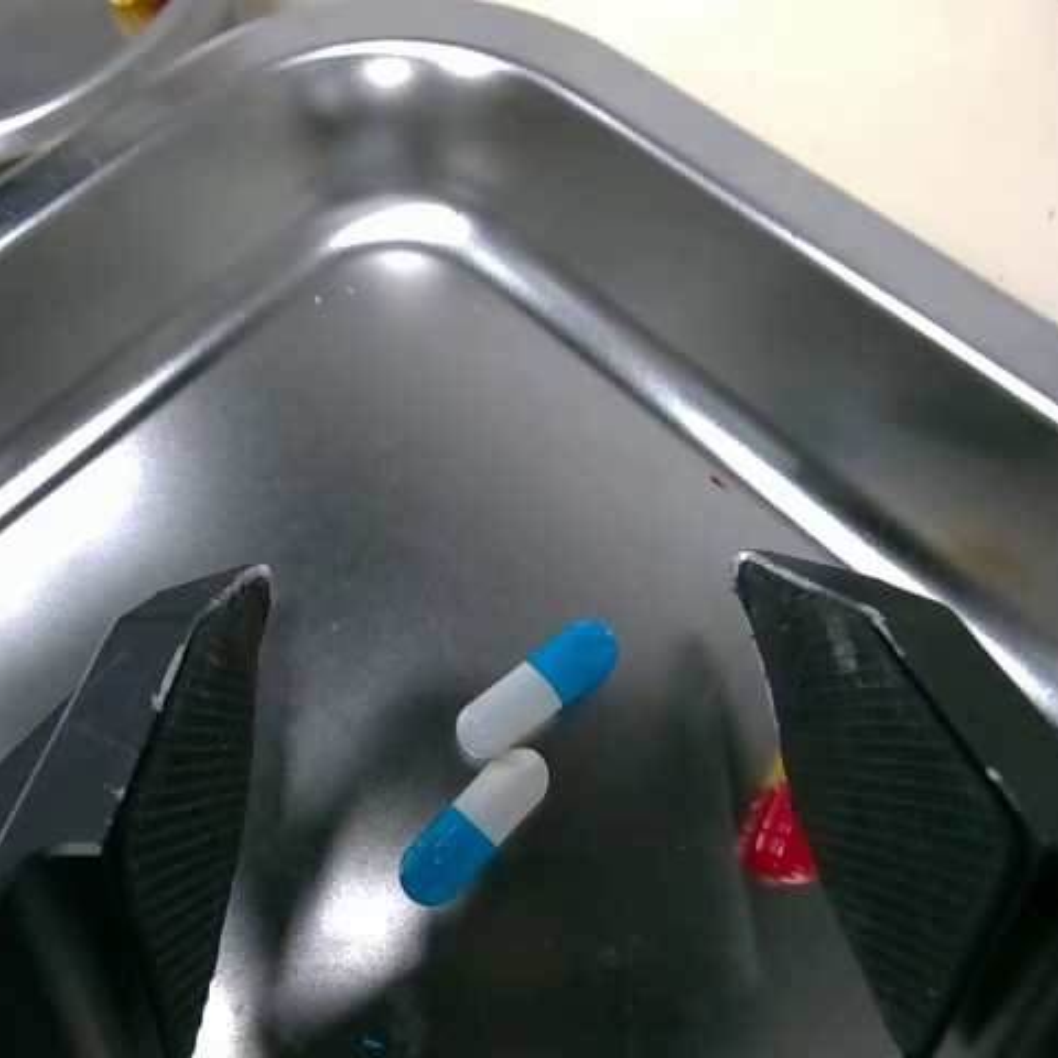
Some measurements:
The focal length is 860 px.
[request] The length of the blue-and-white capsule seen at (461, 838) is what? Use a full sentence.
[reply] The span of the blue-and-white capsule seen at (461, 838) along its longest direction is 2.2 centimetres.
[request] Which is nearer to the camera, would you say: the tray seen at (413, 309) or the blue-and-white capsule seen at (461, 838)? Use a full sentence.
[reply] Of the tray seen at (413, 309) and the blue-and-white capsule seen at (461, 838), the one in front from the camera's view is the blue-and-white capsule.
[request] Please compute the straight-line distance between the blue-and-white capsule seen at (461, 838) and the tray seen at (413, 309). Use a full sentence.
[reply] The vector from the blue-and-white capsule seen at (461, 838) to the tray seen at (413, 309) has a length of 8.0 centimetres.
